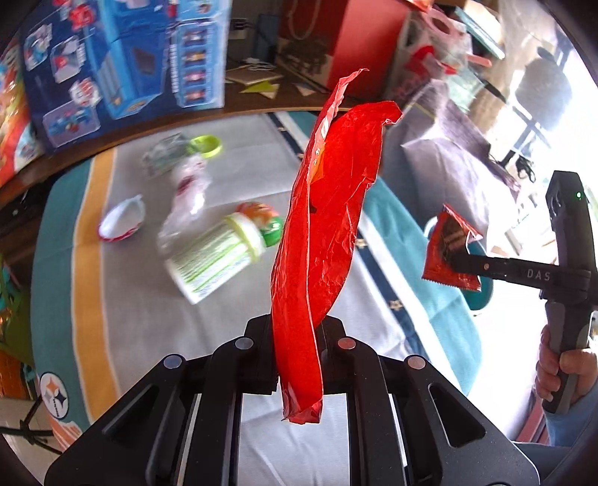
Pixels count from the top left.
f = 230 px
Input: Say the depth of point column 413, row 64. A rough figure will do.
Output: 432 mm
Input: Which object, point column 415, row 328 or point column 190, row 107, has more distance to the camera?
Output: point column 190, row 107
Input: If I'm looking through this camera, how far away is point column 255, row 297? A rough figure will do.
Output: 228 mm
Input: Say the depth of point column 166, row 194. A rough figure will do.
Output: 278 mm
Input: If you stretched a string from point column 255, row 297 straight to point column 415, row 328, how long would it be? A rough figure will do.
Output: 193 mm
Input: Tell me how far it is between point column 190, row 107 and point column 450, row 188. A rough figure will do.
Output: 615 mm
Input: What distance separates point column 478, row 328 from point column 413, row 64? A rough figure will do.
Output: 662 mm
